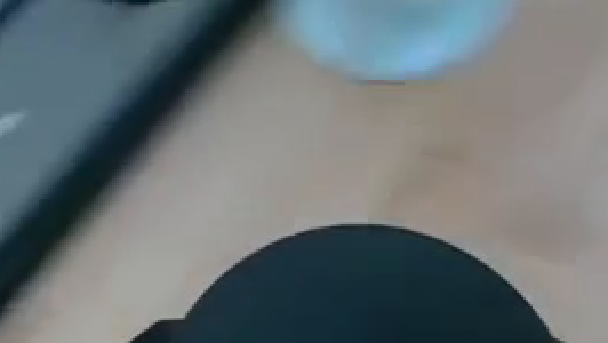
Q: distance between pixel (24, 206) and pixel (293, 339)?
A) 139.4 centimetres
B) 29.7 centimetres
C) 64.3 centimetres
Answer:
B)
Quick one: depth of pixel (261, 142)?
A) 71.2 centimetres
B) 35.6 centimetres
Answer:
B)
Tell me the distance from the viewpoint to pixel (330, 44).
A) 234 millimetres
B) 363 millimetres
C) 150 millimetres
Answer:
B)
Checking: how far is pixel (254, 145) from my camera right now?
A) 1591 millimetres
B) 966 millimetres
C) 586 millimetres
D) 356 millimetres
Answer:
D)
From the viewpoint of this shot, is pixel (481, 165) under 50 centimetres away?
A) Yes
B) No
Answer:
A)
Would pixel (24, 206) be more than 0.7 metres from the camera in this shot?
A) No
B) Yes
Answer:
A)
